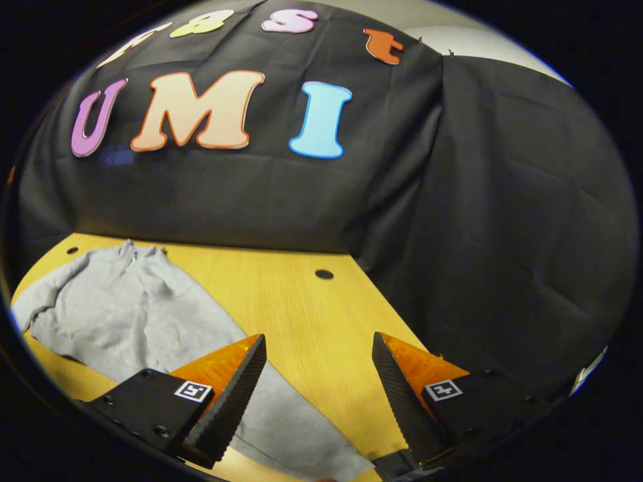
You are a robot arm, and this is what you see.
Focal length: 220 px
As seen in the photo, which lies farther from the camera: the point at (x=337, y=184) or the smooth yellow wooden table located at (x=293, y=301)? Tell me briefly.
It would be the point at (x=337, y=184).
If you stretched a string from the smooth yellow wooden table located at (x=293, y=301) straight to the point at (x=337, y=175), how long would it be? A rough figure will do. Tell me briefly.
About 45 cm apart.
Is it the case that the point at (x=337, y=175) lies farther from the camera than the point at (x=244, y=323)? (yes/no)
Yes.
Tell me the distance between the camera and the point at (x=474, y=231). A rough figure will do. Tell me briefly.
The point at (x=474, y=231) sits about 59 cm away.
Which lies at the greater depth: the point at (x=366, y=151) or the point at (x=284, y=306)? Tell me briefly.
The point at (x=366, y=151) is deeper.
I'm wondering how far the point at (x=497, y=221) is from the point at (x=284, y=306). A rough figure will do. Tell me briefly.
The distance is about 69 cm.
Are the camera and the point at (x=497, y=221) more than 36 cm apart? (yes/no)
Yes.
